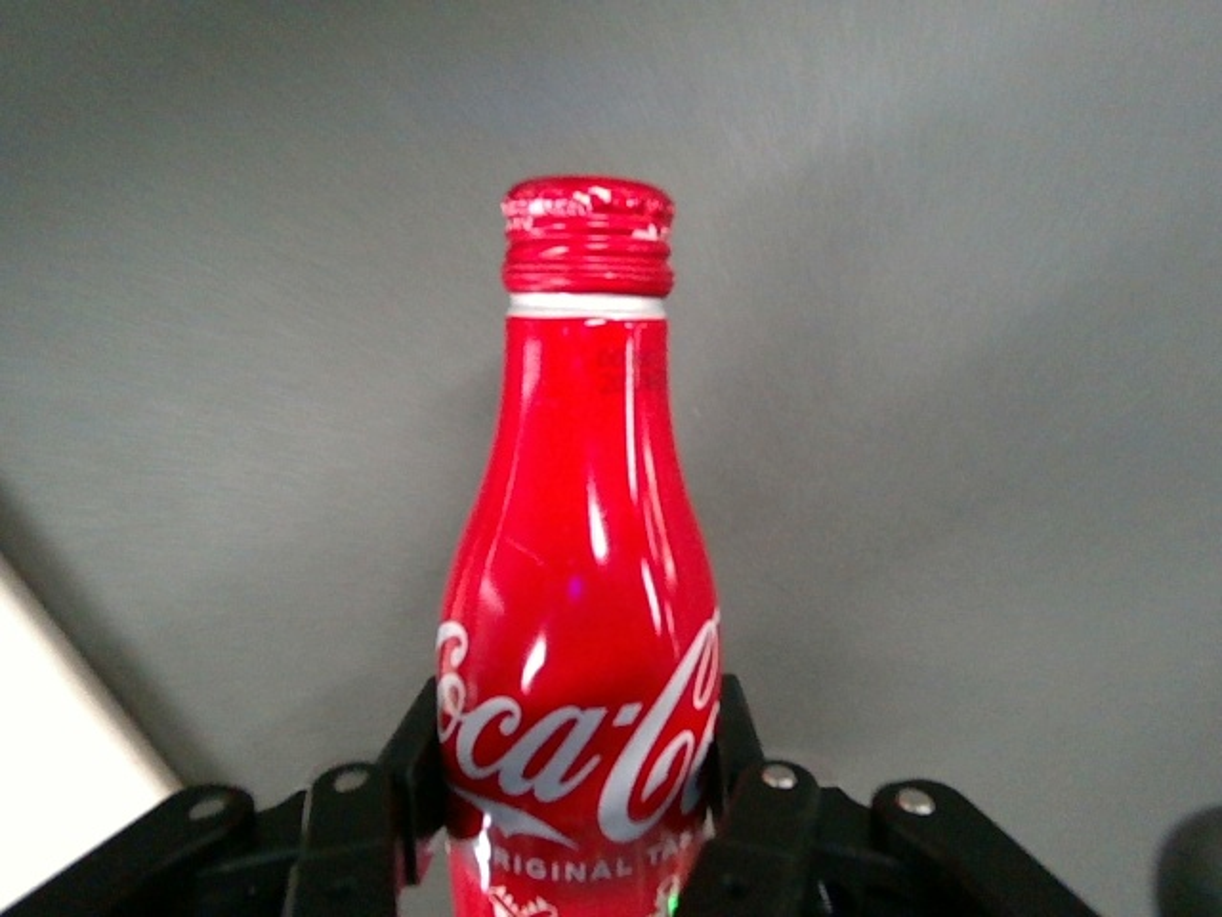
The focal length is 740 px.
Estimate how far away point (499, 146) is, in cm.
21.2
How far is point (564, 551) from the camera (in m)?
0.116
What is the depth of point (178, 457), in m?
0.222
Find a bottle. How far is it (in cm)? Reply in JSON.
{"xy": [579, 640], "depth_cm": 11.4}
